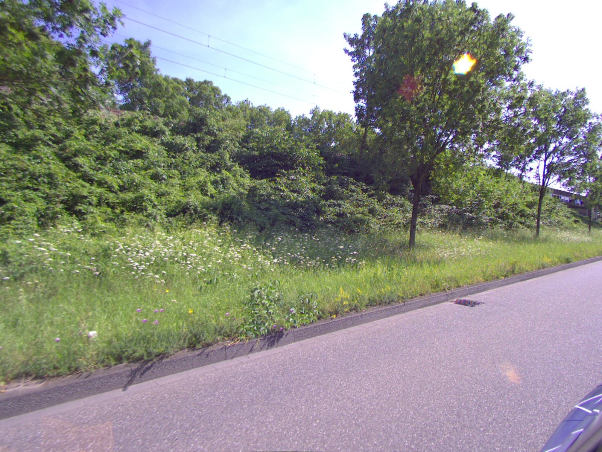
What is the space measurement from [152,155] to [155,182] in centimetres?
163

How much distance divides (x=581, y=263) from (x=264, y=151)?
42.8 feet

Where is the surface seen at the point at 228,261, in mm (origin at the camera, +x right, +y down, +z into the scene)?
(-1501, 714, 7689)

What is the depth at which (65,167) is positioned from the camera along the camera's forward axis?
11252mm

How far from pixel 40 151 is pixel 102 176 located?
84.5 inches

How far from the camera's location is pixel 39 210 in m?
8.66

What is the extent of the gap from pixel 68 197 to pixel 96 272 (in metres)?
4.65

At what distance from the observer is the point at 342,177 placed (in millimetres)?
20556

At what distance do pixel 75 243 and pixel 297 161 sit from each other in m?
11.3

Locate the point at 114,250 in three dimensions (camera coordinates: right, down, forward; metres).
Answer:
(-3.48, 0.44, 6.83)

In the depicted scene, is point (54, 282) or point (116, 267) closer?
point (54, 282)

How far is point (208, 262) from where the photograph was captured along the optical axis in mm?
7649

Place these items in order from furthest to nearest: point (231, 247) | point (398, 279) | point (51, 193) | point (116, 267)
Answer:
point (51, 193), point (231, 247), point (398, 279), point (116, 267)

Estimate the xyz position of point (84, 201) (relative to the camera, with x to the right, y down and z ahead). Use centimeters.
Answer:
(-564, -62, 949)

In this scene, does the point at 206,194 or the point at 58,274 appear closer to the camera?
the point at 58,274

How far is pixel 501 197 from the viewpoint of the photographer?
29116 mm

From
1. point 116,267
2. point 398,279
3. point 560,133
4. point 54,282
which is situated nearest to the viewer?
point 54,282

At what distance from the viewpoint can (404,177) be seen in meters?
21.5

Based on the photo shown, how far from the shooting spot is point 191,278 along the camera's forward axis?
20.9 ft

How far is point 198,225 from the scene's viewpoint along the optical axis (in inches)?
367

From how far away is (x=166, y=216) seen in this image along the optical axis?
34.2ft

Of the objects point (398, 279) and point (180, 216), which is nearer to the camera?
point (398, 279)

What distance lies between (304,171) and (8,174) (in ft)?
33.7
